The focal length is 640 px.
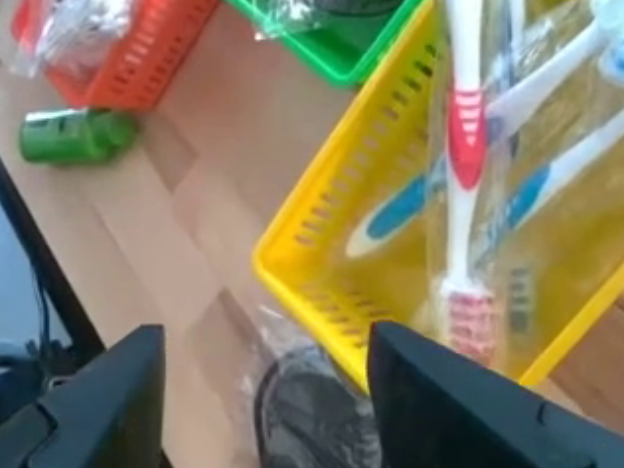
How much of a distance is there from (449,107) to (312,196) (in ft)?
0.224

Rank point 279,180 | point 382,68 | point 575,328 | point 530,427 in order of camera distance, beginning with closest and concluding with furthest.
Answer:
point 530,427, point 575,328, point 382,68, point 279,180

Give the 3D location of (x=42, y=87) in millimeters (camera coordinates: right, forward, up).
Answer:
(-207, 467, 113)

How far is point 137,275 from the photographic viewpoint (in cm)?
38.6

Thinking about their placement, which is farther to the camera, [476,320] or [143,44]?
[143,44]

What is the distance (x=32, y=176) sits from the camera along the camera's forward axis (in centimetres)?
45.9

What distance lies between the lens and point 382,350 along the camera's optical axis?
10.0 centimetres

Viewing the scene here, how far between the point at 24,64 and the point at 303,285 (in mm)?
256

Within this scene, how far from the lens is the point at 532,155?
217 mm

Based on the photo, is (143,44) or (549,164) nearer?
(549,164)

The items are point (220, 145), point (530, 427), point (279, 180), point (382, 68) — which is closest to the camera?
point (530, 427)

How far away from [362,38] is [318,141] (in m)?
0.058

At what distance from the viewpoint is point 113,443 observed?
2.63 inches

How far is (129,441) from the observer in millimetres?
74

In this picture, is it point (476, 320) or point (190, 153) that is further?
point (190, 153)

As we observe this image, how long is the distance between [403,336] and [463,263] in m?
0.134

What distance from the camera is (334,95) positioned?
0.328m

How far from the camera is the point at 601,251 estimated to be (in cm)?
23.0

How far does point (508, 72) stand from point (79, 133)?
11.10 inches

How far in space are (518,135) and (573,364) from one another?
9.5 cm

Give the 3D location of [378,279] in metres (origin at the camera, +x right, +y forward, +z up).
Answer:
(0.027, 0.284, -0.020)

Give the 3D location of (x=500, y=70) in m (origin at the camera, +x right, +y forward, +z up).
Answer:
(0.058, 0.211, 0.052)

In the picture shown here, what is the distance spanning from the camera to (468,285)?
227mm
